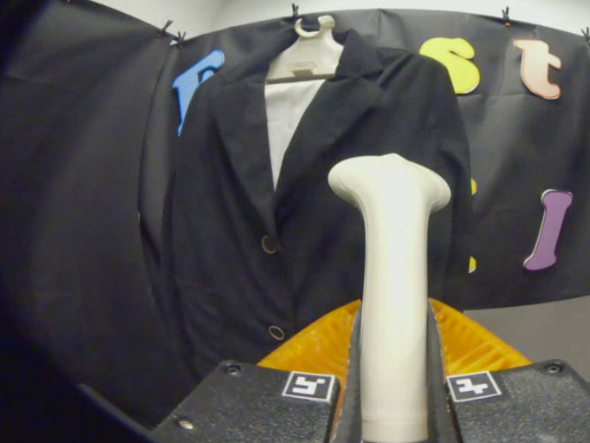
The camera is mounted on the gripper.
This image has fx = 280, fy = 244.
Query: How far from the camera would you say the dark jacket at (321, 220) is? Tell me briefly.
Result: About 32.2 cm.
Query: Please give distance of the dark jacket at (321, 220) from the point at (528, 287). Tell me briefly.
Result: Approximately 83.1 cm.
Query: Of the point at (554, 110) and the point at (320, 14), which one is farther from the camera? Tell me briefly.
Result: I'd go with the point at (320, 14).
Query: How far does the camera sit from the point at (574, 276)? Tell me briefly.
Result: It's about 59.1 cm away.
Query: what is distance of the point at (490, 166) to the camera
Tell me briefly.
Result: Somewhere near 64.8 cm.
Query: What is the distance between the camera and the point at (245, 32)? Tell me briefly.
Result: That's 93.5 cm.
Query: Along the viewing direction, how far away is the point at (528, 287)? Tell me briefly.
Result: Around 67.3 cm.
